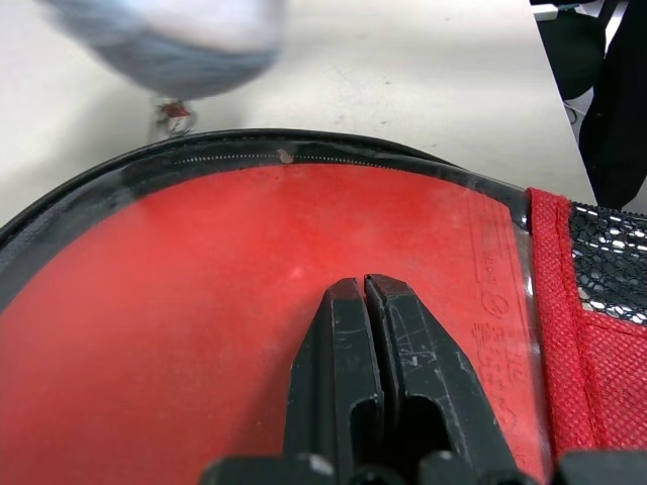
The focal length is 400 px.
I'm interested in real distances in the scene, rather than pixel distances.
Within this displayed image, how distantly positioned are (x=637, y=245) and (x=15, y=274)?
0.185 metres

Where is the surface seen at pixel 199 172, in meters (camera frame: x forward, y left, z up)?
(0.142, 0.044, 0.026)

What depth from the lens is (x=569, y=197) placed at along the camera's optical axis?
15.6 centimetres

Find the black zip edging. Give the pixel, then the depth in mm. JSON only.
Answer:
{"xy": [253, 161], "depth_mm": 145}

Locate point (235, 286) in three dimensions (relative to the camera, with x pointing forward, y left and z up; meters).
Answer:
(0.112, 0.025, -0.012)

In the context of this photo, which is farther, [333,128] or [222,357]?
[333,128]

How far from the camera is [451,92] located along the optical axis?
200mm

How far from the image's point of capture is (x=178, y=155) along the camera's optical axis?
0.146m

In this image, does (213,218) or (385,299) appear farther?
(213,218)

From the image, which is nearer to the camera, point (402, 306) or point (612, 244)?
point (402, 306)

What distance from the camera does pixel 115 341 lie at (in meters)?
0.103

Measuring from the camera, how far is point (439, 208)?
0.128 metres

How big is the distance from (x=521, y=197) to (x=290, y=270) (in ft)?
0.257

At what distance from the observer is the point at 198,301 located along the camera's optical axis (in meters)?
0.109

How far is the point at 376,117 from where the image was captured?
0.614 ft

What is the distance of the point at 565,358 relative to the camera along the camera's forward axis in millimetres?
96

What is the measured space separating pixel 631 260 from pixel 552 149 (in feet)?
0.250

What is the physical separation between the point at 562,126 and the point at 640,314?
0.371ft
